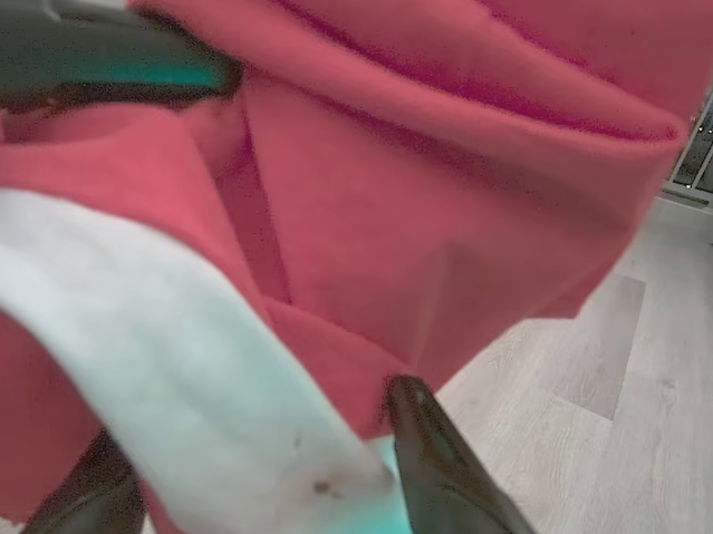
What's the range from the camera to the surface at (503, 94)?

10.6 centimeters

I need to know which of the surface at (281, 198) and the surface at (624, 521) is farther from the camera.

the surface at (624, 521)

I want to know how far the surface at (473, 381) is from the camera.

123.3 centimeters

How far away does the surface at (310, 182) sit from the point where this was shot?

10.8 centimeters

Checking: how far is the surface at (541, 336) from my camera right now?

155.7 centimeters

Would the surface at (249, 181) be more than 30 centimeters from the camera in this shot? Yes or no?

no

